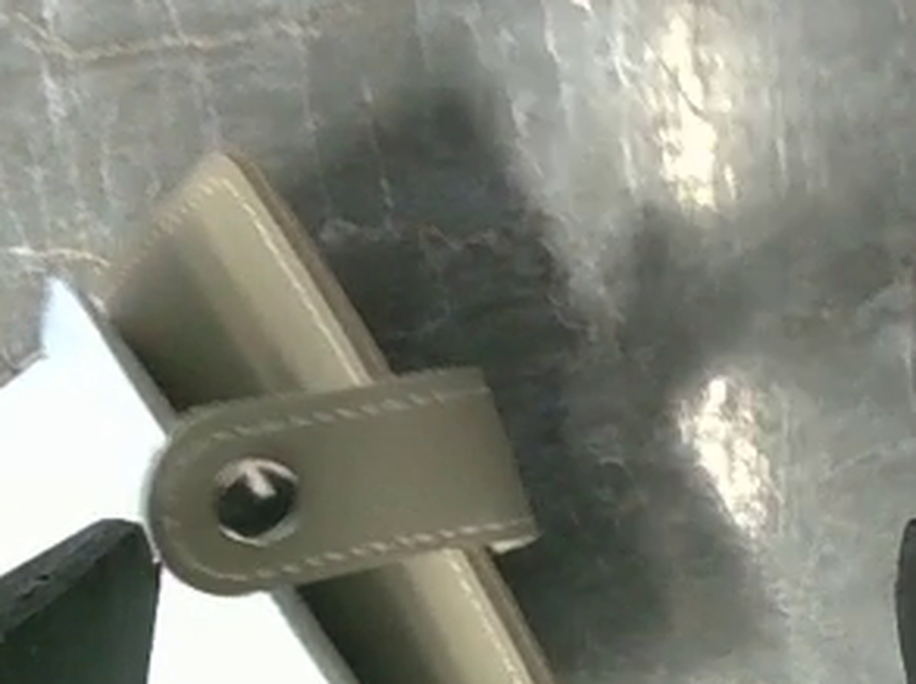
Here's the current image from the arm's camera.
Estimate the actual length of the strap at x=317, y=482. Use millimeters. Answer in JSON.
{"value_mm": 42}

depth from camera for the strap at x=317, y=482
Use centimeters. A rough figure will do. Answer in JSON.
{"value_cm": 15}

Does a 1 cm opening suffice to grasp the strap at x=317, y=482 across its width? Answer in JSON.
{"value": false}

